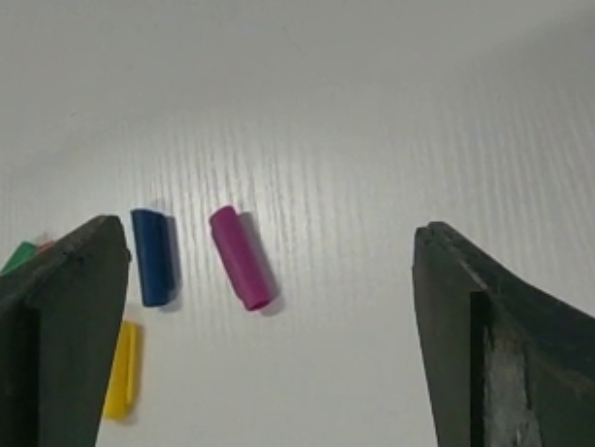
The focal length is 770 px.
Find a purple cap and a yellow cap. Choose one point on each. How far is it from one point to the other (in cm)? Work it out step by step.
Purple cap: pixel (234, 241), depth ≈ 30.2 cm
Yellow cap: pixel (125, 383), depth ≈ 31.7 cm
Difference in the image plane ≈ 7.7 cm
Depth difference = 31.7 - 30.2 = 1.5 cm
Straight-line distance = sqrt(difference in the image plane^2 + depth difference^2) = sqrt(7.7^2 + 1.5^2) = 7.8 cm
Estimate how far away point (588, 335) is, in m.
0.086
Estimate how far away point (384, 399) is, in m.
0.269
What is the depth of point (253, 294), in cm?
29.3
